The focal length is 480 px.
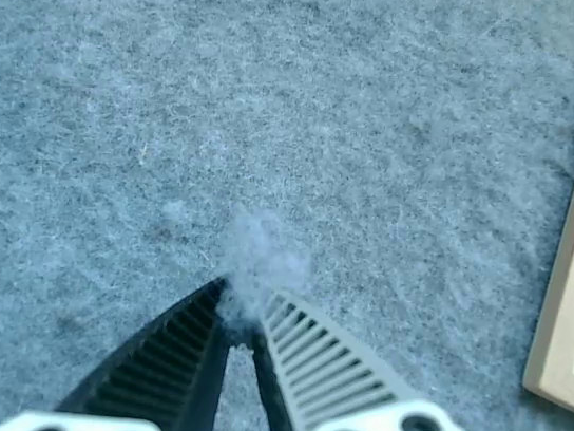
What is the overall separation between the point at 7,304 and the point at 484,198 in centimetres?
15.4

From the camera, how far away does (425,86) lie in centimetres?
17.3

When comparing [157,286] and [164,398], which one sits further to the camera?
[157,286]

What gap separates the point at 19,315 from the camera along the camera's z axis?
0.438 ft

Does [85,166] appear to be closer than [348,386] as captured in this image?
No

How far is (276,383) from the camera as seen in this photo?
3.61 inches

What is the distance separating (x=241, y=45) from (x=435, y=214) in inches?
3.47

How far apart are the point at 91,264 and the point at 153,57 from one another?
71mm

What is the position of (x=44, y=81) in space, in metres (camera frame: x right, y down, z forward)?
(-0.078, -0.043, 0.150)

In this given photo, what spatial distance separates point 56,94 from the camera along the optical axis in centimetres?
15.0

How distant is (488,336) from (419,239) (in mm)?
37

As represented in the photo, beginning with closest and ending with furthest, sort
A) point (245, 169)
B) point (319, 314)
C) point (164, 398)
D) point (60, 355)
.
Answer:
1. point (164, 398)
2. point (319, 314)
3. point (60, 355)
4. point (245, 169)

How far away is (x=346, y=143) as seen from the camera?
0.534 ft

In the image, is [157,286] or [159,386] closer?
[159,386]

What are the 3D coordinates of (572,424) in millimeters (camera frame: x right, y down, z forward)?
(89, 65, 153)

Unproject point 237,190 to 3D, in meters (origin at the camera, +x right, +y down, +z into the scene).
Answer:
(-0.016, -0.008, 0.153)

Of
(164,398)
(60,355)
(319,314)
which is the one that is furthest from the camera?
(60,355)

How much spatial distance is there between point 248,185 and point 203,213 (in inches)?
0.68

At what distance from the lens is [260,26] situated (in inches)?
6.61

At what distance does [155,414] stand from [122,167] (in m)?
0.088

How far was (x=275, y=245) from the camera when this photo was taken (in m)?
0.150

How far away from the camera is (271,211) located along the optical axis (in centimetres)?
15.3

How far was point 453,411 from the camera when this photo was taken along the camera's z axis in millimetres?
148
